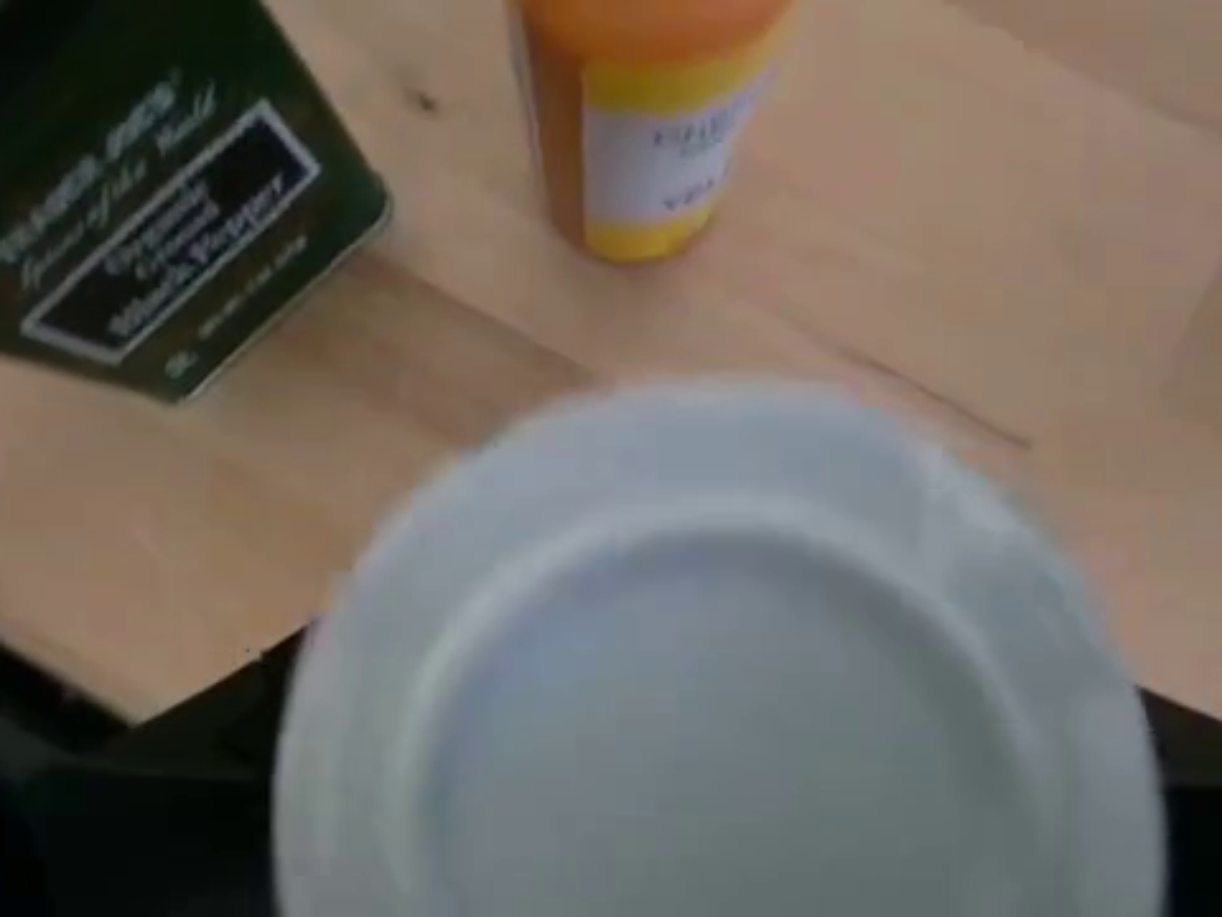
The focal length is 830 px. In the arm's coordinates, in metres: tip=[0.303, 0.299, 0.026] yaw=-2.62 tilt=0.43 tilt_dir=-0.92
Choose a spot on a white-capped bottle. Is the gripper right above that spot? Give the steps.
White-capped bottle: at (716, 666)
Where the gripper would land: (651, 594)
Gap right in the image ≈ 0.004 m
Gap up in the image ≈ -0.001 m
Image right, in the arm's axes = (cos(yaw), sin(yaw)) = (cos(-2.62), sin(-2.62)) = (-0.867, -0.498)
Image up, in the arm's axes = (-sin(yaw), cos(yaw)) = (0.498, -0.867)
Move = gap right × image right + gap up × image up = 0.004 × (-0.867, -0.498) + (-0.001) × (0.498, -0.867) = (-0.004, -0.001) m
Goal = tip + move = (0.303, 0.299) + (-0.004, -0.001) = (0.299, 0.298) m
Length of the move = √((-0.004)² + (-0.001)²) = 0.004 m
Lined up (within 0.02 m)? 0.004 < 0.02, so yes
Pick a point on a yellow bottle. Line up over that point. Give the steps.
Yellow bottle: at (650, 115)
Where the gripper would land: (651, 594)
Gap right in the image ≈ 0.000 m
Gap up in the image ≈ 0.058 m
Image right, in the arm's axes = (cos(yaw), sin(yaw)) = (cos(-2.62), sin(-2.62)) = (-0.867, -0.498)
Image up, in the arm's axes = (-sin(yaw), cos(yaw)) = (0.498, -0.867)
Move = gap right × image right + gap up × image up = 0.000 × (-0.867, -0.498) + 0.058 × (0.498, -0.867) = (0.029, -0.050) m
Goal = tip + move = (0.303, 0.299) + (0.029, -0.050) = (0.332, 0.249) m
Length of the move = √(0.029² + (-0.050)²) = 0.058 m
Lined up to begin with (within 0.02 m)? 0.058 ≥ 0.02, so no
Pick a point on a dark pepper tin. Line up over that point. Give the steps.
Dark pepper tin: at (64, 177)
Where the gripper would land: (651, 594)
Gap right in the image ≈ -0.065 m
Gap up in the image ≈ 0.048 m
Image right, in the arm's axes = (cos(yaw), sin(yaw)) = (cos(-2.62), sin(-2.62)) = (-0.867, -0.498)
Image up, in the arm's axes = (-sin(yaw), cos(yaw)) = (0.498, -0.867)
Move = gap right × image right + gap up × image up = -0.065 × (-0.867, -0.498) + 0.048 × (0.498, -0.867) = (0.080, -0.009) m
Goal = tip + move = (0.303, 0.299) + (0.080, -0.009) = (0.383, 0.290) m
Length of the move = √(0.080² + (-0.009)²) = 0.081 m
Lined up to begin with (within 0.02 m)? 0.081 ≥ 0.02, so no
